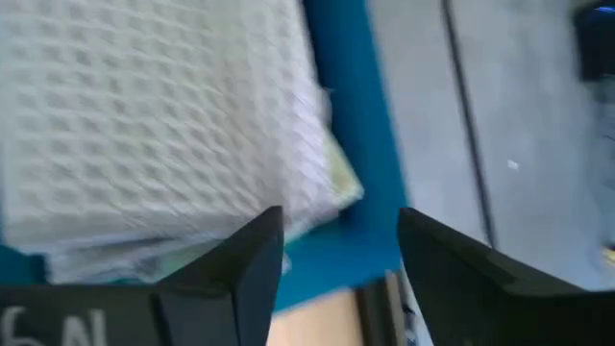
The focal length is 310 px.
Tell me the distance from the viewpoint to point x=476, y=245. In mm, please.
around 75 millimetres
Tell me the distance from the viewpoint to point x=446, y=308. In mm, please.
around 76 millimetres
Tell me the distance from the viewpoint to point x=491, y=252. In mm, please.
around 71 millimetres
